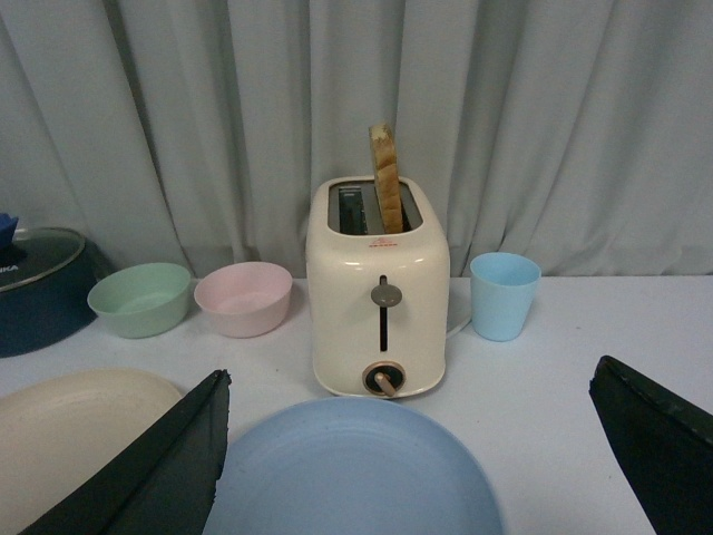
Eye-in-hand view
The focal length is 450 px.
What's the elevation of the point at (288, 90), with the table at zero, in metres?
0.260
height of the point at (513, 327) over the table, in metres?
0.022
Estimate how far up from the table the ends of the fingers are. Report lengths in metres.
0.262
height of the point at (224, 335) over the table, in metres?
0.000
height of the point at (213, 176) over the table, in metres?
0.165
